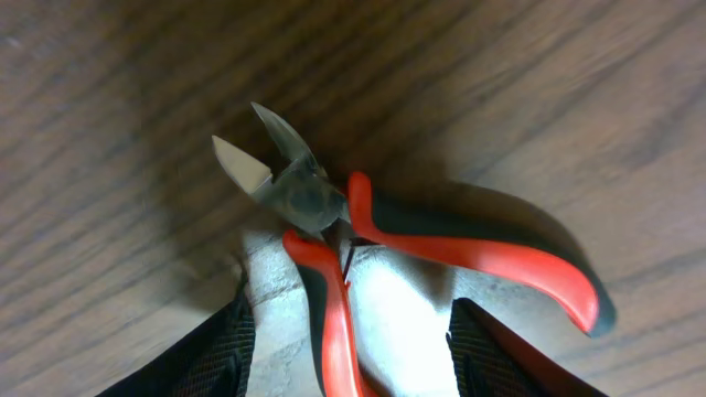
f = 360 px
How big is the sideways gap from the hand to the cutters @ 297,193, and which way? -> left by 11 millimeters
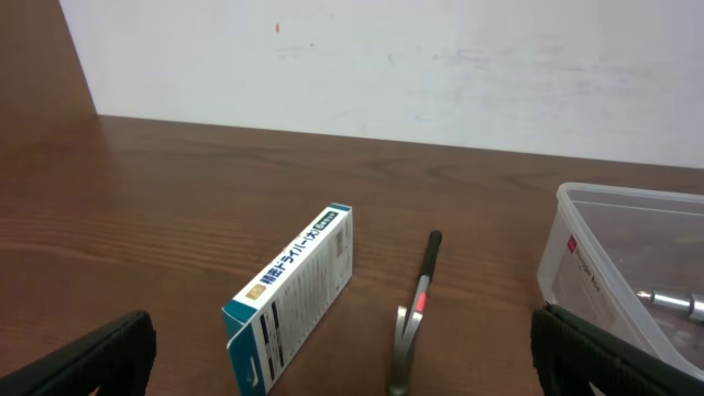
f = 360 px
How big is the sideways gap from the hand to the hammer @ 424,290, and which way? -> right by 62 millimeters
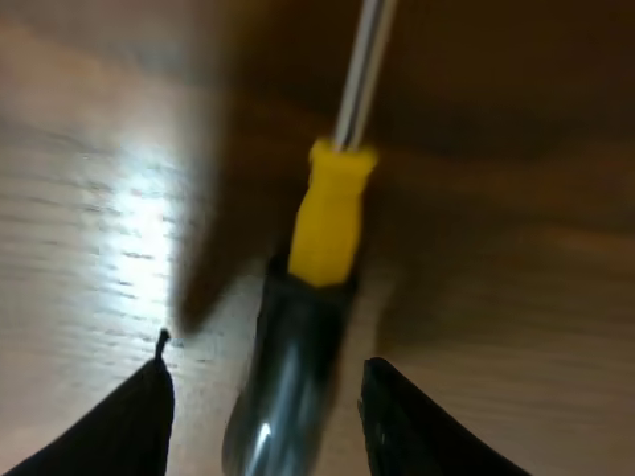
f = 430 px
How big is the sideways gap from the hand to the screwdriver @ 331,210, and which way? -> right by 12 millimeters
